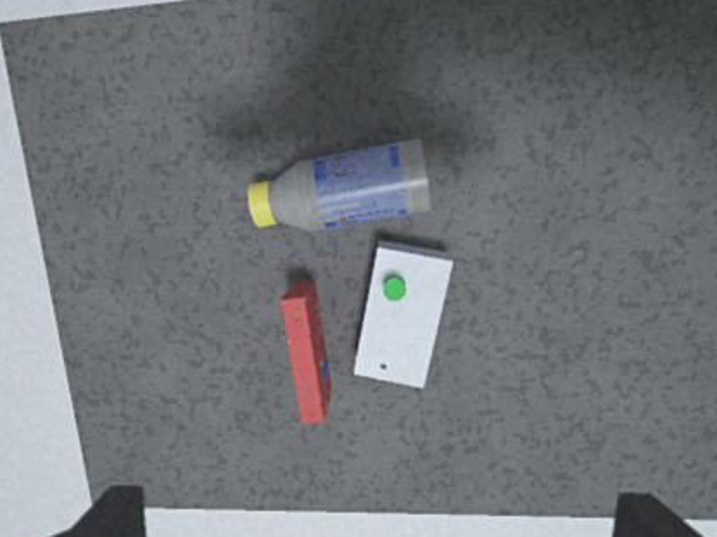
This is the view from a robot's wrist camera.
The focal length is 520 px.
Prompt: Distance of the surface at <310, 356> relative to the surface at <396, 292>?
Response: about 3 in

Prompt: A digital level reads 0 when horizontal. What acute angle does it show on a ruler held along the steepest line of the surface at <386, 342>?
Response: about 0°

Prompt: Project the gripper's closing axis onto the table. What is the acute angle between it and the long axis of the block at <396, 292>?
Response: about 81°

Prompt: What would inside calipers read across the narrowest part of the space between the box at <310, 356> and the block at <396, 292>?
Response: about 1 in

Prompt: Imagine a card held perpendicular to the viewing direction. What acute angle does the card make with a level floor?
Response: about 11°

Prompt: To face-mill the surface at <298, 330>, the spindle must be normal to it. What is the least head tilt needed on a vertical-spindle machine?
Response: about 1°

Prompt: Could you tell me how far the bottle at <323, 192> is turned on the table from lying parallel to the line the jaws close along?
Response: about 11°

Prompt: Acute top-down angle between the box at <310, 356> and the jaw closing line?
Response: about 81°

